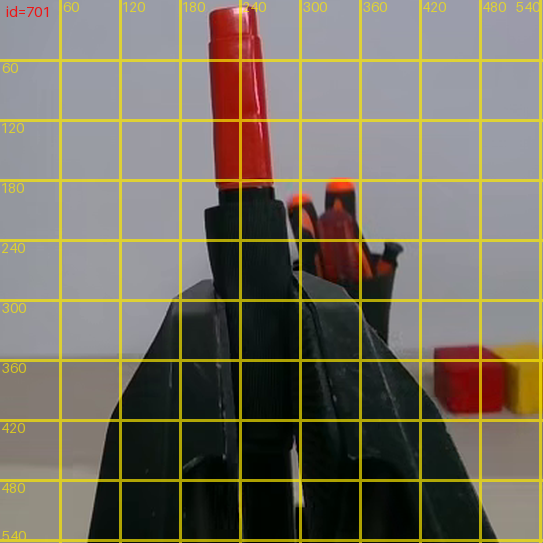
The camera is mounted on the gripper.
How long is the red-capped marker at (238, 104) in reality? 3.4 centimeters.
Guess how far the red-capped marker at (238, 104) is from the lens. 9.8 centimeters.
